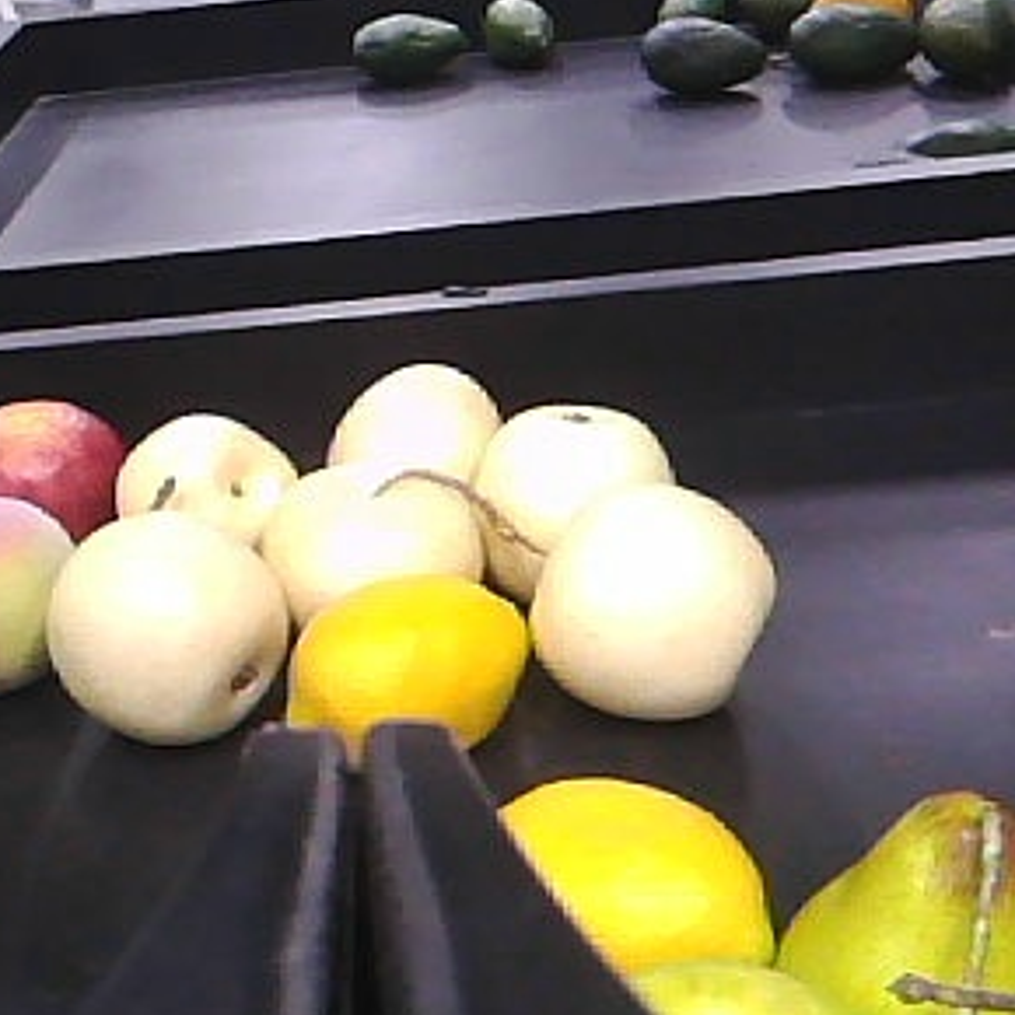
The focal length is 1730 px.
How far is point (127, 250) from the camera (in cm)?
92.5
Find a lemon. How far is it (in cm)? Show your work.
Pixel: (421, 649)
Edge pixels: (292, 663), (523, 663)
Size in the image = 523 - 292 = 231 px
True size: about 7.8 cm
Depth = focal length * true size / size in the image = 1730 * 7.8 / 231 = 58.4 cm
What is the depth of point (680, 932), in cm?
43.8
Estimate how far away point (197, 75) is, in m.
1.578
